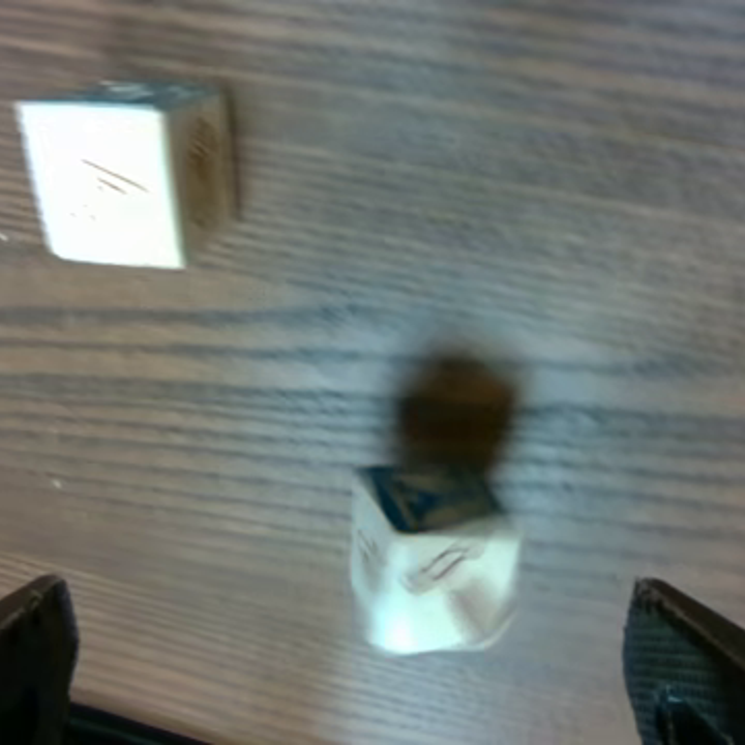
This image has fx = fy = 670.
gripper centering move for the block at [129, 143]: 4 cm left, 6 cm up.
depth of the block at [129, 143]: 12 cm.
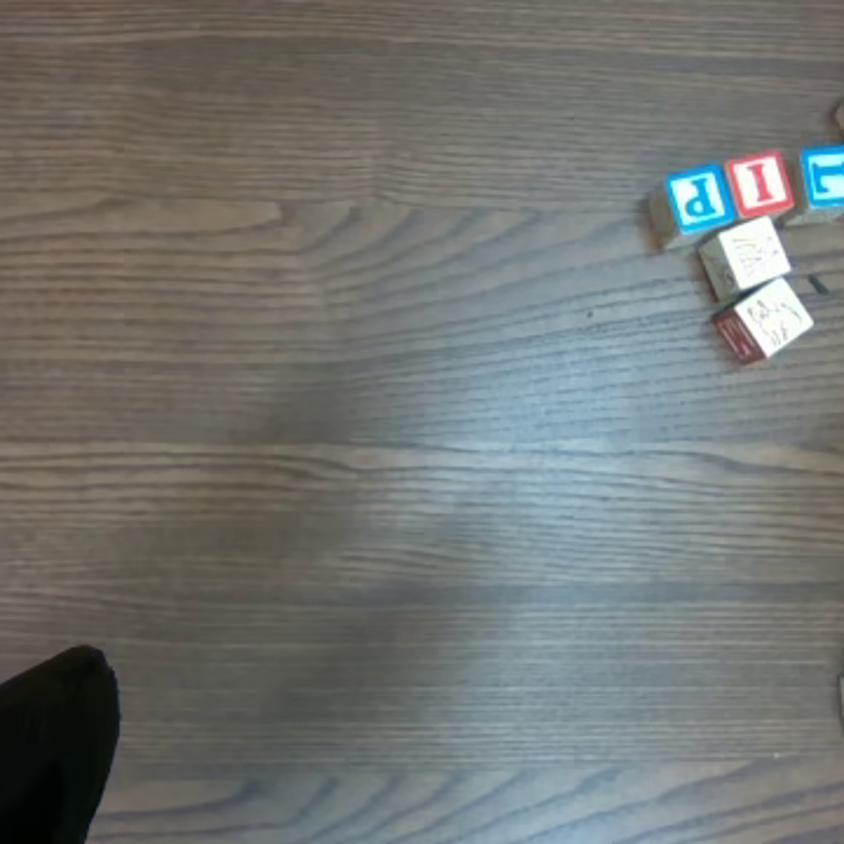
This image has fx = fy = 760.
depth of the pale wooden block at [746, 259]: 38 cm.
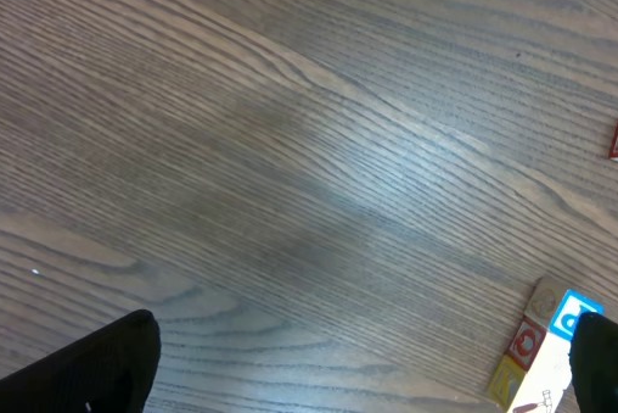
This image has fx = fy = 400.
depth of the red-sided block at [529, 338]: 26 cm.
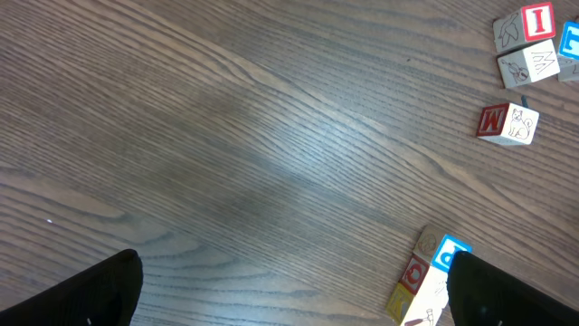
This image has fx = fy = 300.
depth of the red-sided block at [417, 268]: 26 cm.
